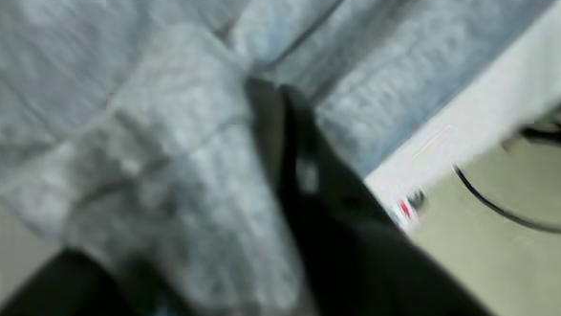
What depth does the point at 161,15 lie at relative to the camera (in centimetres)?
22.7

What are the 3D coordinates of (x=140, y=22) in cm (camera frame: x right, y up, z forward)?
(-6.2, 5.9, 22.5)

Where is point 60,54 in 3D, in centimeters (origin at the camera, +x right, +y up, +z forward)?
(-9.5, 4.5, 21.7)

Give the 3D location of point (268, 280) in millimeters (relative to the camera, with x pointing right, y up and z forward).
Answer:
(-3, -22, 95)

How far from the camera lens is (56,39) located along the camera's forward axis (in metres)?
0.22

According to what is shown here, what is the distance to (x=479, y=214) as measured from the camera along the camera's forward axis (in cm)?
122.5

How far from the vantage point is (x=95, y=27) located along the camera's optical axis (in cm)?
22.0

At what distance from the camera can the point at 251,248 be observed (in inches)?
3.73

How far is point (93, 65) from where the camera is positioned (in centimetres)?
22.2

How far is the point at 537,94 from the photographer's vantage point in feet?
0.94

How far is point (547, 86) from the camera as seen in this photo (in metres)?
0.29

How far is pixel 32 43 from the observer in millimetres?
213
